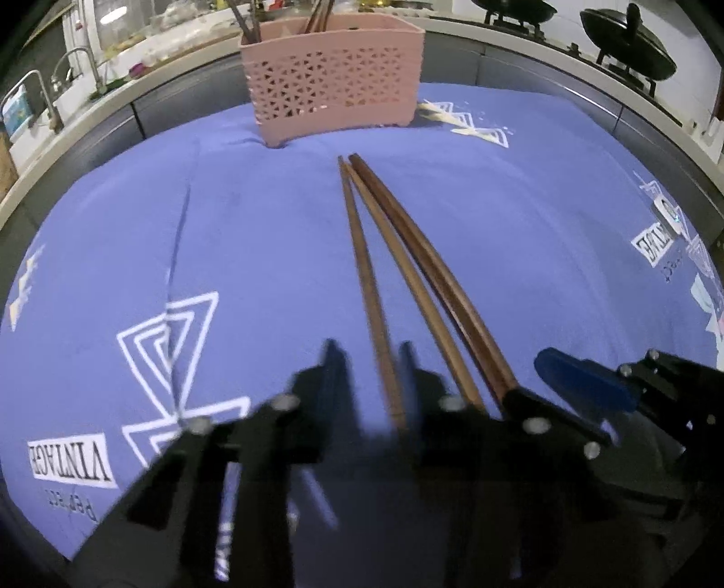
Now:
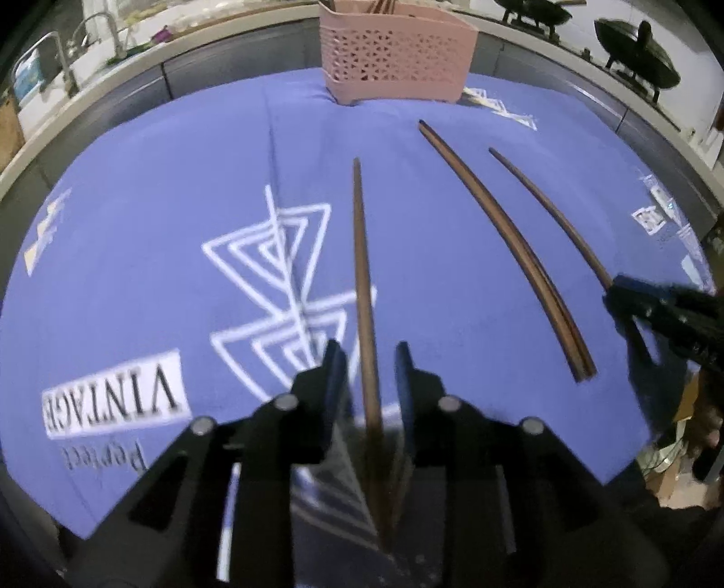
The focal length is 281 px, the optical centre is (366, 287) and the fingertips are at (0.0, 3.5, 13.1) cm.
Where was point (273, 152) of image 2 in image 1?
[182, 221]
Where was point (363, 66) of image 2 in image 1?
[286, 100]
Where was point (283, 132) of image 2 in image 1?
[196, 195]
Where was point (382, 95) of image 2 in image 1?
[315, 130]
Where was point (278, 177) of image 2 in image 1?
[176, 256]
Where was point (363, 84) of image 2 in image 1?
[289, 121]
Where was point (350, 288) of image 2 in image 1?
[223, 397]
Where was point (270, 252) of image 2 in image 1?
[161, 349]
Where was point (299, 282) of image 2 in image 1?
[178, 388]
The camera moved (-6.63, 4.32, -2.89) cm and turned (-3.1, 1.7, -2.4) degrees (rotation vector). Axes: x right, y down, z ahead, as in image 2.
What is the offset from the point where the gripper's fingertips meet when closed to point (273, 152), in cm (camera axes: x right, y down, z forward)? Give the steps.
Same point in image 1: (182, 221)
Lens distortion: too large to triangulate
Estimated depth ≈ 19.6 cm
Right of the camera ≈ -7.4 cm
Down from the camera ≈ -10.8 cm
From the fingertips = (right, down, depth) − fingertips = (-7.4, -10.8, 19.6) − (0.0, 3.5, 13.1) = (-7.4, -14.3, 6.5) cm
Between the fingers? no
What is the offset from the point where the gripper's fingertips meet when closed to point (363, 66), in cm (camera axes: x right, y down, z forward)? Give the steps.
Same point in image 1: (286, 100)
Lens distortion: too large to triangulate
Estimated depth ≈ 21.1 cm
Right of the camera ≈ -0.3 cm
Down from the camera ≈ -21.7 cm
From the fingertips = (right, down, depth) − fingertips = (-0.3, -21.7, 21.1) − (0.0, 3.5, 13.1) = (-0.3, -25.2, 8.0) cm
Between the fingers? no
